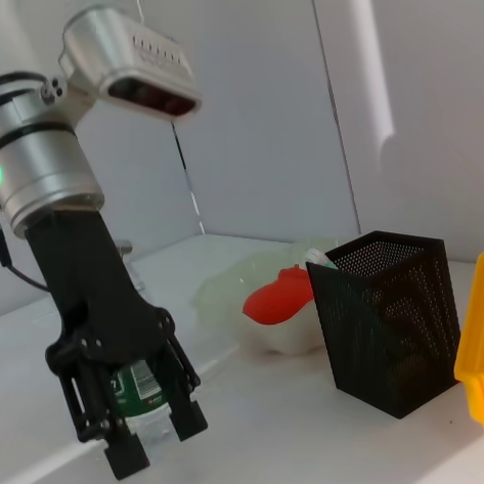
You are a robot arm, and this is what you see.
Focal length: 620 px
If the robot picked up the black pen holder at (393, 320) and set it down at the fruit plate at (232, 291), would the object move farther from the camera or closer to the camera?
farther

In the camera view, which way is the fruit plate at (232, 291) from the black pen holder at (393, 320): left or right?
left

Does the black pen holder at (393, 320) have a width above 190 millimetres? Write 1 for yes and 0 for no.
0

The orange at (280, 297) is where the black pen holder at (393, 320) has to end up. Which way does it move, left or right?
left

